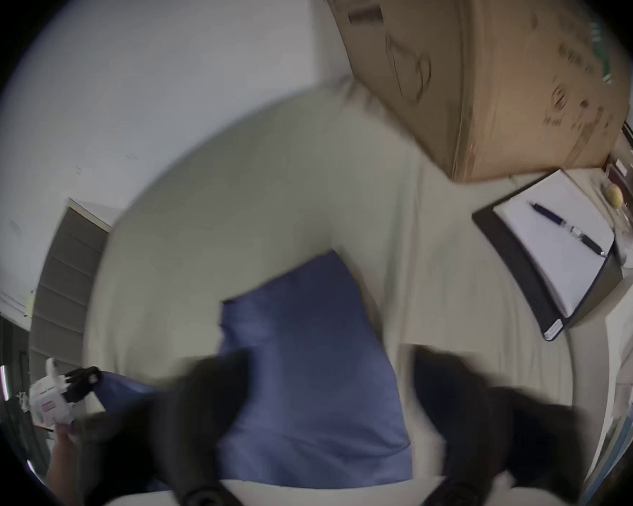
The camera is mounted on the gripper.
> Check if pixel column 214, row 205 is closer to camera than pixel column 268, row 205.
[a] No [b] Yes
[a]
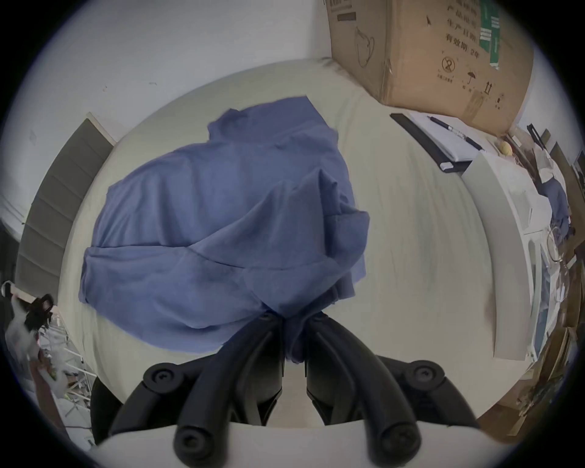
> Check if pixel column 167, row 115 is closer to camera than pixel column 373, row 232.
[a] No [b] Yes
[a]
